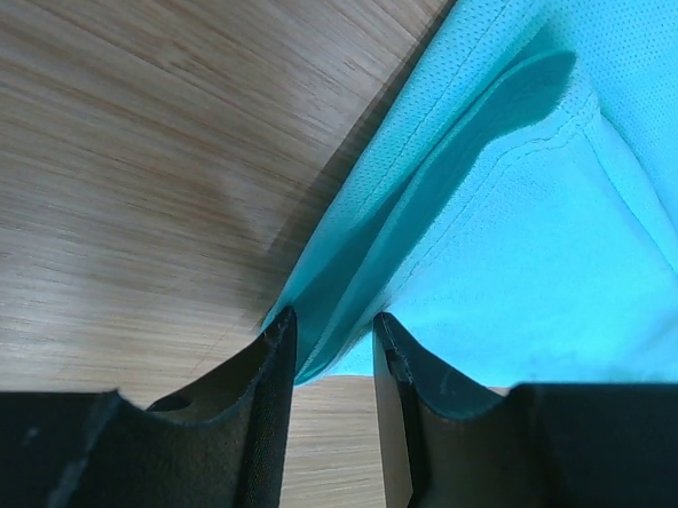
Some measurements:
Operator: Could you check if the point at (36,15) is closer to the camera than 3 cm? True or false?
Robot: false
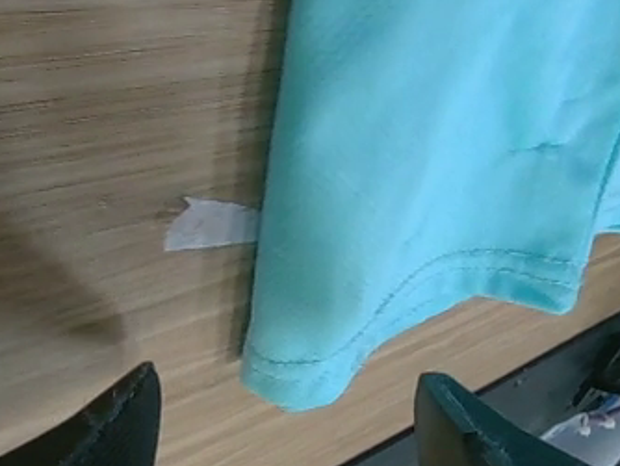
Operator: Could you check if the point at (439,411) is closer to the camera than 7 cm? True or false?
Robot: false
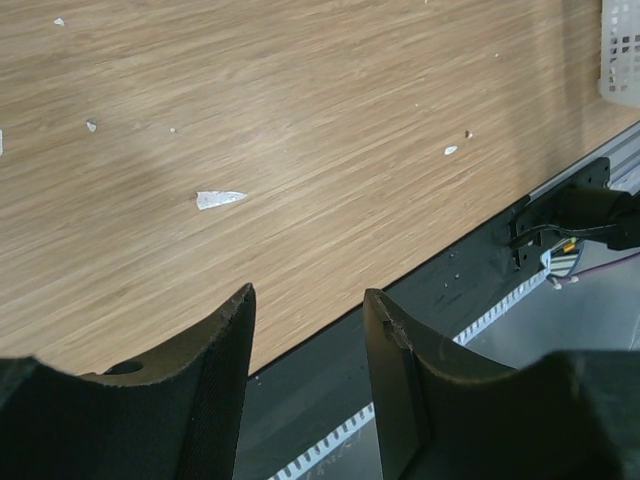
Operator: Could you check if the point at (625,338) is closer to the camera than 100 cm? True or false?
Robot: true
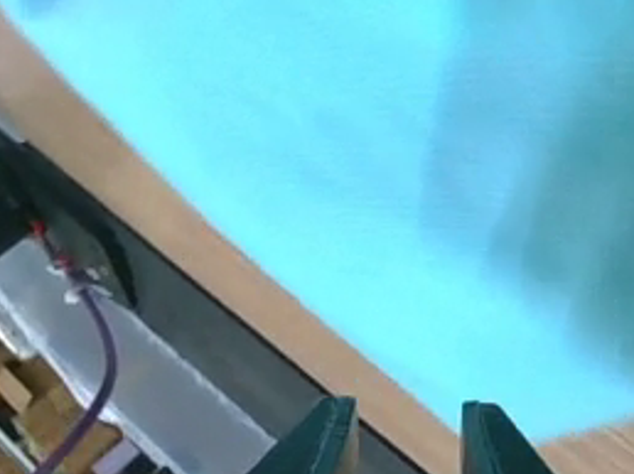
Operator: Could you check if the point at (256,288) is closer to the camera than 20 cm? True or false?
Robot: false
